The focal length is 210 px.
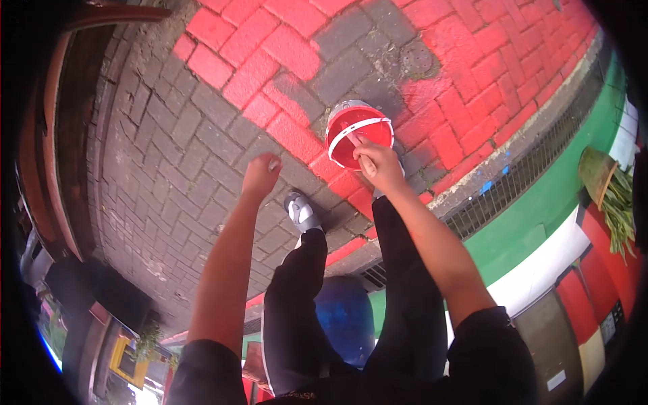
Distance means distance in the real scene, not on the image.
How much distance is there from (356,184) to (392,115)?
307 millimetres

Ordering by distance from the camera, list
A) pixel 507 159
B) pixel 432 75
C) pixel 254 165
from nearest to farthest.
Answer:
pixel 254 165, pixel 432 75, pixel 507 159

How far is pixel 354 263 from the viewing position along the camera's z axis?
1110 mm

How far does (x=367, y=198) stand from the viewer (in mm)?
870

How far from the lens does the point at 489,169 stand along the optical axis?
2.580 feet

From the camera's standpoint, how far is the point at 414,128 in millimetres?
680

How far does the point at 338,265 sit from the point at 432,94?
0.96 metres

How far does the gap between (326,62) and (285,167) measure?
41.1 cm

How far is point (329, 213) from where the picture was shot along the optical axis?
2.968 feet

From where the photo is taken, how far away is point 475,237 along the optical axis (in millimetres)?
1040

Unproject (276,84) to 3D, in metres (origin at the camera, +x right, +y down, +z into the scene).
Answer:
(-0.175, -0.368, 0.567)

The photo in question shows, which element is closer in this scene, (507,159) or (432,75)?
(432,75)

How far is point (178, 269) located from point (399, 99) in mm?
1736

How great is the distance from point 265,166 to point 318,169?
336 millimetres

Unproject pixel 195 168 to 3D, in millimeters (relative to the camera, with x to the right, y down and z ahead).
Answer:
(-586, -140, 747)

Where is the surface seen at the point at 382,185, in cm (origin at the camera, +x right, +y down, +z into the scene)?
(10.4, -3.2, 41.7)

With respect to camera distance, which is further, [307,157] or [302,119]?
[307,157]

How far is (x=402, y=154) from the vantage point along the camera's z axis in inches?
29.13

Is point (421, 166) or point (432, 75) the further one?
point (421, 166)

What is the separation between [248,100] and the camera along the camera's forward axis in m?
0.59

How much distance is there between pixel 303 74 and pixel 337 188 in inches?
18.01

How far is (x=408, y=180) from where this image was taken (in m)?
0.80

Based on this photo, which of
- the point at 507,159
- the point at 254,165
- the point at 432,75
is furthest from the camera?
the point at 507,159
